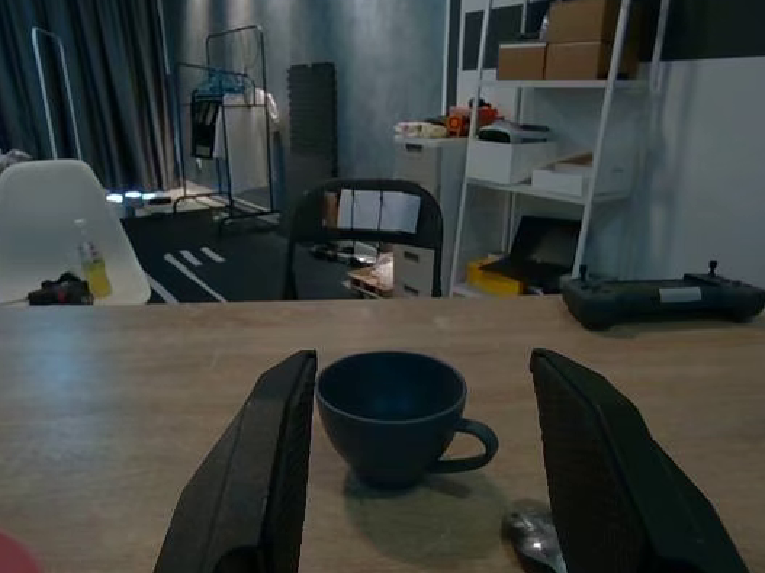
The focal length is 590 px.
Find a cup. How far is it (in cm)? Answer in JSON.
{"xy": [391, 405], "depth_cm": 40.1}
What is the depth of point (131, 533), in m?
0.335
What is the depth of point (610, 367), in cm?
53.7
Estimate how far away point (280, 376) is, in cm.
9.4
